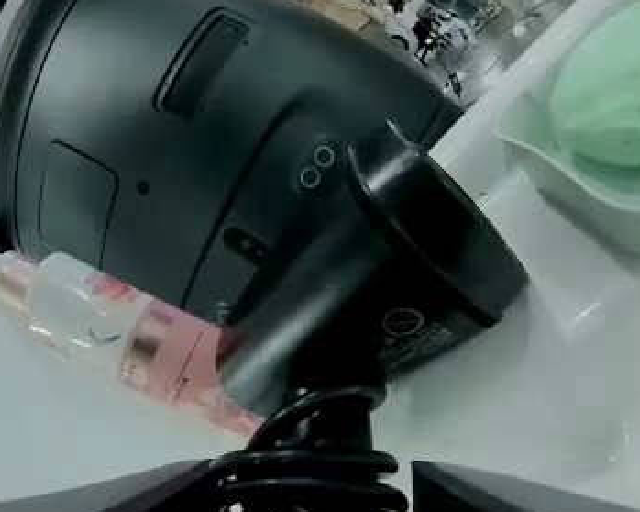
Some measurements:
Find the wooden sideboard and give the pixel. not in frame
